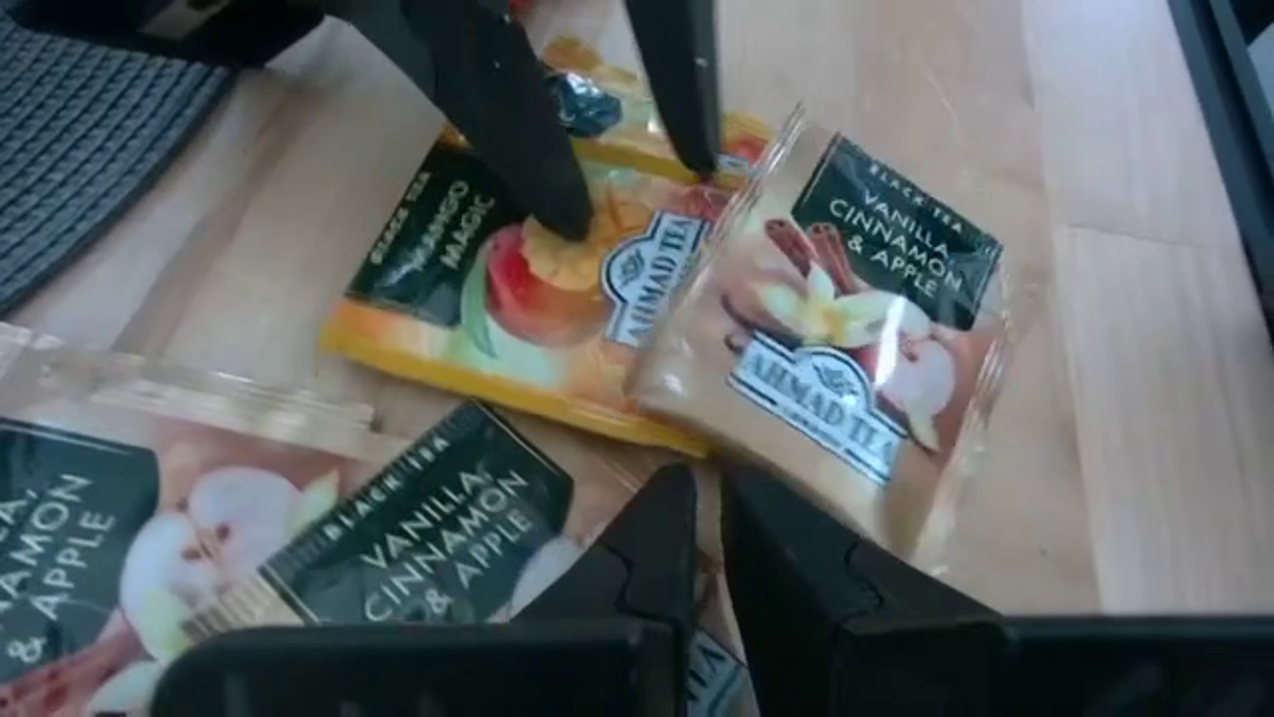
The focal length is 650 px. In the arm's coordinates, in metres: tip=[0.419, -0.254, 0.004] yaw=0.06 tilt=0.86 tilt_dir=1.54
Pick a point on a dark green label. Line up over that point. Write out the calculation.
Dark green label: at (922, 255)
Spot straight below the gripper: (702, 478)
Offset right in the image ~ 0.043 m
Offset up in the image ~ 0.043 m
Image right, in the arm's axes = (cos(yaw), sin(yaw)) = (cos(0.06), sin(0.06)) = (0.998, 0.060)
Image up, in the arm's axes = (-sin(yaw), cos(yaw)) = (-0.060, 0.998)
Move = offset right * image right + offset up * image up = 0.043 * (0.998, 0.060) + 0.043 * (-0.060, 0.998) = (0.040, 0.045) m
New position = tip + move = (0.419, -0.254) + (0.040, 0.045) = (0.459, -0.209) m
Length of the move = sqrt(0.040**2 + 0.045**2) = 0.060 m
Lined up already (within 0.02 m)? 0.060 >= 0.02, so no
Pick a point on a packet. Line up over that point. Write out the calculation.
Packet: at (856, 301)
Spot straight below the gripper: (702, 478)
Offset right in the image ~ 0.027 m
Offset up in the image ~ 0.030 m
Image right, in the arm's axes = (cos(yaw), sin(yaw)) = (cos(0.06), sin(0.06)) = (0.998, 0.060)
Image up, in the arm's axes = (-sin(yaw), cos(yaw)) = (-0.060, 0.998)
Move = offset right * image right + offset up * image up = 0.027 * (0.998, 0.060) + 0.030 * (-0.060, 0.998) = (0.025, 0.032) m
New position = tip + move = (0.419, -0.254) + (0.025, 0.032) = (0.444, -0.222) m
Length of the move = sqrt(0.025**2 + 0.032**2) = 0.041 m
Lined up already (within 0.02 m)? 0.041 >= 0.02, so no
